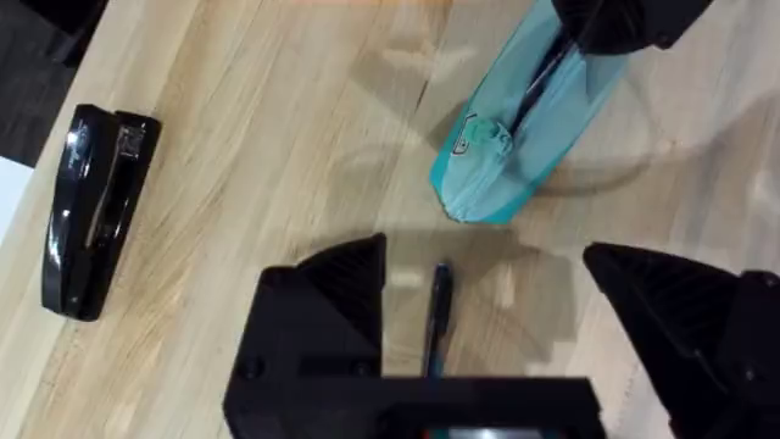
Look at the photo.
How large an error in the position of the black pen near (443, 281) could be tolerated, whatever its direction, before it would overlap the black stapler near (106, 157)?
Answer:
0.27 m
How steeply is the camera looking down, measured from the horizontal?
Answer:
81 degrees
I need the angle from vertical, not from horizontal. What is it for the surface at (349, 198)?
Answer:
90 degrees
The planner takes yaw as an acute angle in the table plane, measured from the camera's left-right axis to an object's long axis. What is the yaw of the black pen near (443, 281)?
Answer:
82 degrees
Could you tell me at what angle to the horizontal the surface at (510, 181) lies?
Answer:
68 degrees
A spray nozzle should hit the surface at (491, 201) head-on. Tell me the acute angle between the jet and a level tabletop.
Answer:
21 degrees
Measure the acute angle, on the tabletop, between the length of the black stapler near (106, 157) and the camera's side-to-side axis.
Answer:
75 degrees
